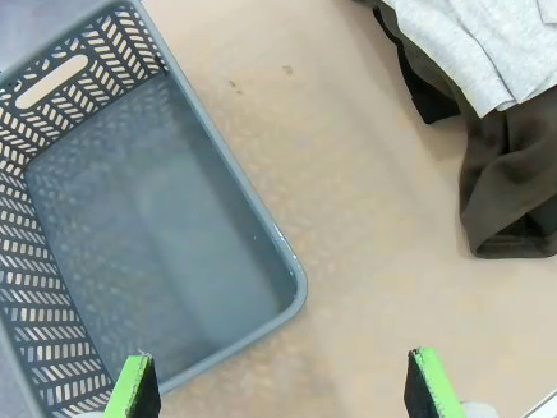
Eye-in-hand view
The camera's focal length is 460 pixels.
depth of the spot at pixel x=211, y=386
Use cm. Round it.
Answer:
roughly 40 cm
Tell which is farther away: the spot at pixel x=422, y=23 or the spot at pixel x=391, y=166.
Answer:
the spot at pixel x=391, y=166
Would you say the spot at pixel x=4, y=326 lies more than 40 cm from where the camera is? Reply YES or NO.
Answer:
NO
